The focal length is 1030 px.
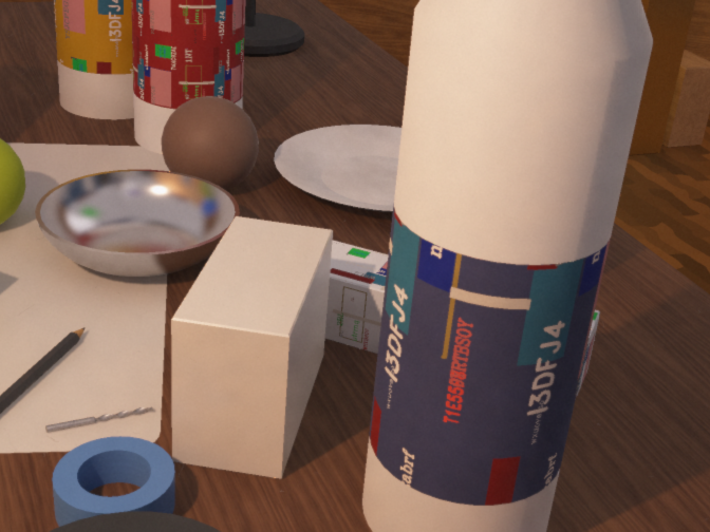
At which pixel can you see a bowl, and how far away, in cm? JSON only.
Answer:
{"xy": [136, 221], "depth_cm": 71.4}

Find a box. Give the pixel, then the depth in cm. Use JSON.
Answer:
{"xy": [249, 346], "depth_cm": 46.5}

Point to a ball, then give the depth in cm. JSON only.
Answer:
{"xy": [210, 141], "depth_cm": 73.2}

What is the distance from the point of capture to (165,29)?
2.577 feet

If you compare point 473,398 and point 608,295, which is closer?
point 473,398

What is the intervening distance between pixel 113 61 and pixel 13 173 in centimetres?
22.4

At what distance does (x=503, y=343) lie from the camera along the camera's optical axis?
394 mm

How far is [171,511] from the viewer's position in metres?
0.470

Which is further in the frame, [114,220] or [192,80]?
[192,80]

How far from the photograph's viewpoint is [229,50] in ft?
2.656

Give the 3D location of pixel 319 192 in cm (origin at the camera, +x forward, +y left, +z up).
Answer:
(75.9, 2.6, 5.4)

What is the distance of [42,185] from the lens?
76.6 cm

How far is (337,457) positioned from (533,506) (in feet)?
0.367

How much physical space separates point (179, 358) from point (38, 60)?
0.634 meters

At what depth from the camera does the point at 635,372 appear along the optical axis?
1.987ft

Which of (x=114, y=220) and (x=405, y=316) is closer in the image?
(x=405, y=316)

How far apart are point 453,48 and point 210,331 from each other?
18.1 cm

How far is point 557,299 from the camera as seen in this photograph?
1.277ft

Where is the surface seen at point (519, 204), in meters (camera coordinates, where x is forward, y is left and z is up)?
(0.366, -0.058, 0.022)

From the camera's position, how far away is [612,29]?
347 millimetres
